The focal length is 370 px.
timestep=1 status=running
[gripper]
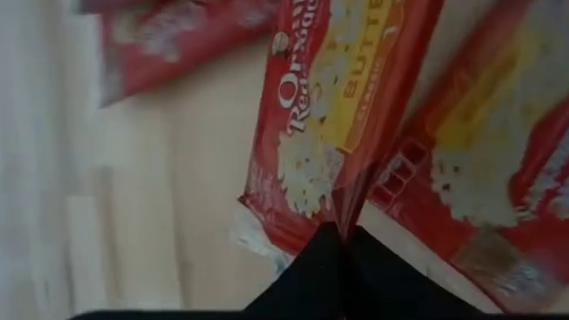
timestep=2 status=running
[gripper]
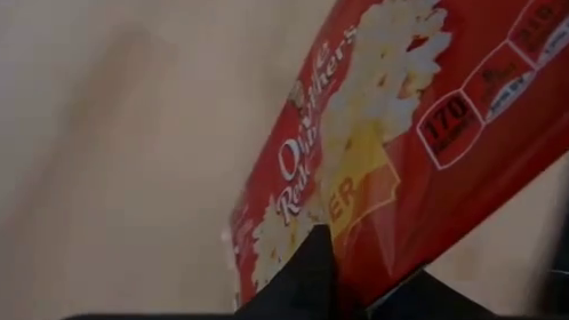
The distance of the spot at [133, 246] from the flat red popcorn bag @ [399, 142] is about 0.178 m.
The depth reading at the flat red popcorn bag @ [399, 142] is 0.082 m.
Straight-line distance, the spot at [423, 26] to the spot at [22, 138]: 0.217 m.
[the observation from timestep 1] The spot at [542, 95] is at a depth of 0.168 m.
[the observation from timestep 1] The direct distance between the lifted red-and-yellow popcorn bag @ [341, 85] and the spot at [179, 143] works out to 0.194 m.
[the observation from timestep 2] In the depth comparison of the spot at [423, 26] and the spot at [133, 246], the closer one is the spot at [423, 26].
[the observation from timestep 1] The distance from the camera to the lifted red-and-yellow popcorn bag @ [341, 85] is 0.103 m.
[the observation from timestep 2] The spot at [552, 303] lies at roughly 0.249 m from the camera.
